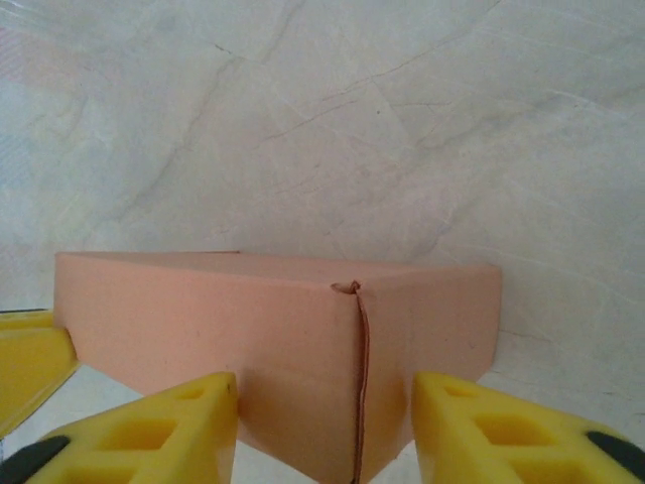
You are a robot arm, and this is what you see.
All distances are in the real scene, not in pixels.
measured distance pixel (366, 319) to pixel (155, 163): 10.5 inches.
pixel (166, 203) distance from viewpoint: 11.4 inches.
pixel (517, 120)/pixel (155, 163) closer to camera: Pixel (517, 120).
depth reading for pixel (25, 145): 18.2 inches.
pixel (541, 21) or pixel (366, 319) farther away: Pixel (541, 21).
pixel (346, 24) depth (from camera): 7.5 inches.
